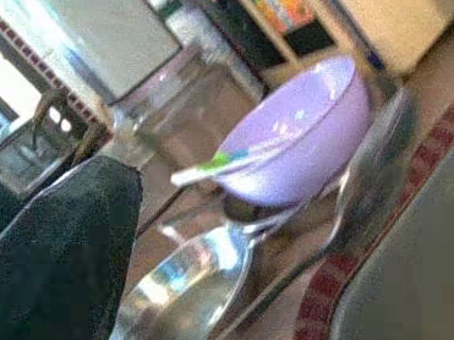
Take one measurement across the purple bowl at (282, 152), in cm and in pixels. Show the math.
Actual span ≈ 12.4 cm
Edges: (235, 195), (362, 82)
Span in pixels = √((362 − 235)² + (195 − 82)²) = 170 px
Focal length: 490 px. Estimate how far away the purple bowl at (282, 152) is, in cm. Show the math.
Depth = focal length × actual span ÷ span in pixels = 490 × 12.4 ÷ 170 = 35.7 cm
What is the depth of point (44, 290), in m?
0.061
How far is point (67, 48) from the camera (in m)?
0.499
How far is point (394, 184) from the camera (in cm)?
33.1
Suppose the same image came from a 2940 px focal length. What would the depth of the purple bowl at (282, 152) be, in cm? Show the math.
Depth = focal length × actual span ÷ span in pixels = 2940 × 12.4 ÷ 170 = 214.4 cm
